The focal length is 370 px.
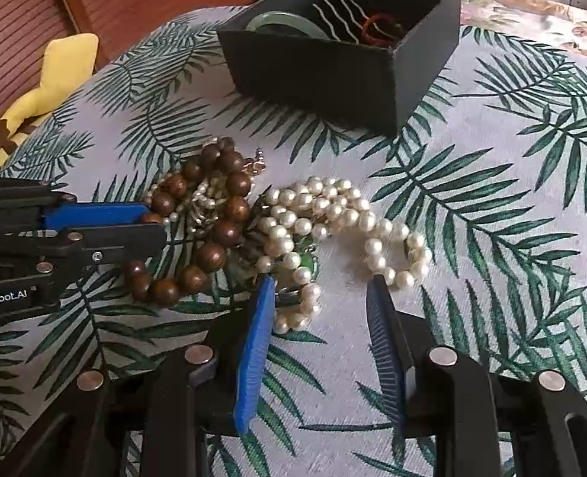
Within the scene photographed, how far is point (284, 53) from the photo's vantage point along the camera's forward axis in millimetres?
190

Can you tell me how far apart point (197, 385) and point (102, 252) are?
0.106m

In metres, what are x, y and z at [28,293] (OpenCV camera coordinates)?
(-0.094, 0.022, 0.103)

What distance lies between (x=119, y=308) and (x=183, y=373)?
0.125m

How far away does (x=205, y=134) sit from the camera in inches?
9.28

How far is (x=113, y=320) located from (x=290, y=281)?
0.096 metres

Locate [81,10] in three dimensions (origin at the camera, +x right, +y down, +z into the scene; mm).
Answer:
(-548, -542, 663)

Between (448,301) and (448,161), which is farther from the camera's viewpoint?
(448,161)

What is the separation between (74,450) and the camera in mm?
47

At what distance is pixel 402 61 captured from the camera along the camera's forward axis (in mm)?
159

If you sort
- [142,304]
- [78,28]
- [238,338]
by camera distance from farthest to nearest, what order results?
[78,28]
[142,304]
[238,338]

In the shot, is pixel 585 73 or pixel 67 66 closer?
pixel 585 73

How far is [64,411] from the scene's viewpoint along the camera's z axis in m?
0.055

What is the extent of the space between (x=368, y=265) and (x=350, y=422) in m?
0.066

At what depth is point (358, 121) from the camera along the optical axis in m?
0.200

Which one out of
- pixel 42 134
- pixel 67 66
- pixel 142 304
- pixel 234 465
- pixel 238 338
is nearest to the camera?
pixel 238 338

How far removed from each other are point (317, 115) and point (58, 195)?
164 mm

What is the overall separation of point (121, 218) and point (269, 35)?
13.1cm

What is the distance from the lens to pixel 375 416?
0.396 feet

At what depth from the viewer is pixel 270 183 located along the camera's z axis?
19.6 centimetres

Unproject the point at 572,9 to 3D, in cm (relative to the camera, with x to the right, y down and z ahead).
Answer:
(92.4, -73.6, 75.9)

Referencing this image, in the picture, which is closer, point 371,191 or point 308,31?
point 371,191

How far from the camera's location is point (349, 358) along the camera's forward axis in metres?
0.136
